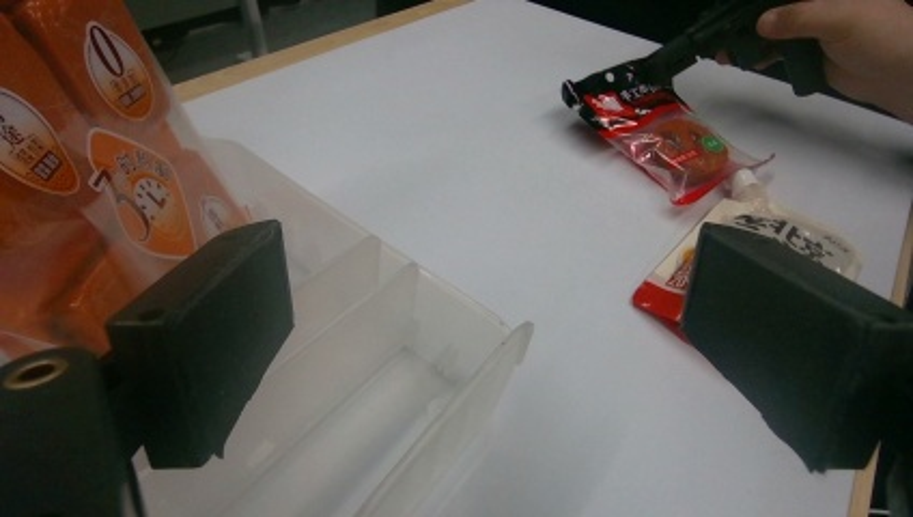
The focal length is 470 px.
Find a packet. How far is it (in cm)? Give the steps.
Pixel: (638, 113)
Edge pixels: (588, 75), (718, 184)
Size in the image = √((718 - 588)² + (184 - 75)²) = 170 px
True size ≈ 14.0 cm
Depth = focal length × true size / size in the image = 470 × 14.0 / 170 = 38.7 cm
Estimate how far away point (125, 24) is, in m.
0.197
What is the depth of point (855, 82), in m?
0.359
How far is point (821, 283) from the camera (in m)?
0.068
